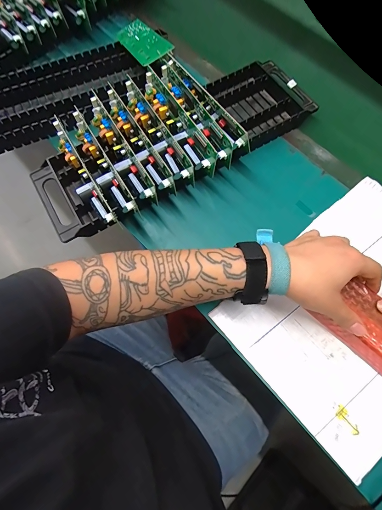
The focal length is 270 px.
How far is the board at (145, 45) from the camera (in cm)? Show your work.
Endpoints: (128, 23), (161, 57)
Physical span ≈ 8.2 cm
Span in the image = sqrt((161 - 128)^2 + (57 - 23)^2) = 47 px
Distance = focal length * physical span / span in the image = 270 * 8.2 / 47 = 47.1 cm
